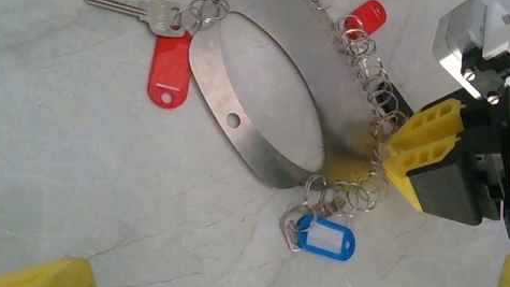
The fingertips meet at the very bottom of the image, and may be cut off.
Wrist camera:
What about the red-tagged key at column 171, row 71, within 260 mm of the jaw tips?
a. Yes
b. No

a. Yes

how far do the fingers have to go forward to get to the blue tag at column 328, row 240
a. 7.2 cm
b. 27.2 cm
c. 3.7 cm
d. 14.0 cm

d. 14.0 cm

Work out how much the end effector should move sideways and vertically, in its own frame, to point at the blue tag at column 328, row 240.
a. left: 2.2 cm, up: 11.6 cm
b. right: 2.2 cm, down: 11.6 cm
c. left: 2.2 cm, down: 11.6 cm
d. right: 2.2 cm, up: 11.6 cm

b. right: 2.2 cm, down: 11.6 cm

